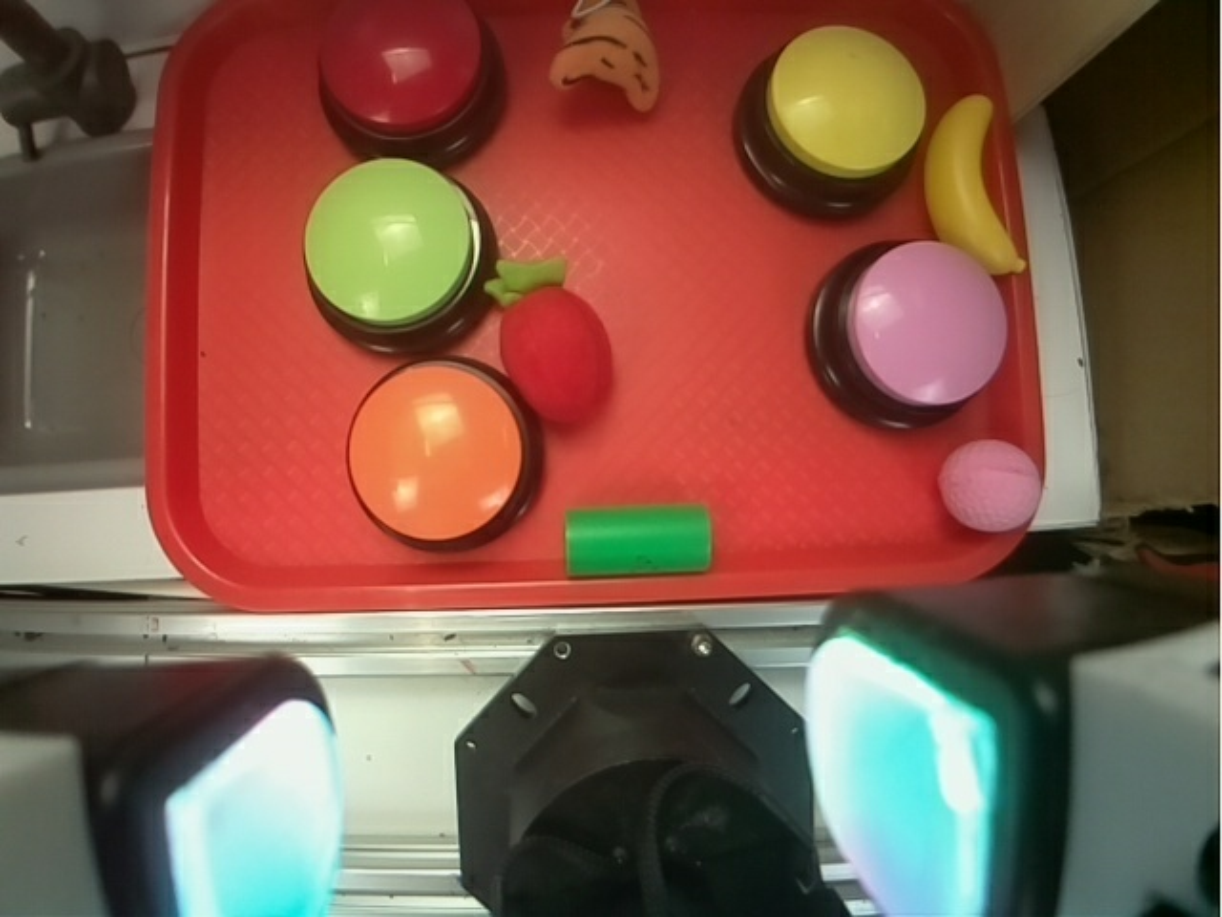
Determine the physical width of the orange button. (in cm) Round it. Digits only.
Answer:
8
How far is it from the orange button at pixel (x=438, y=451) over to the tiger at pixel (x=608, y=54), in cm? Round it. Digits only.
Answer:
18
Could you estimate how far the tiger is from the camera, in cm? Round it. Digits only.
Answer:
26
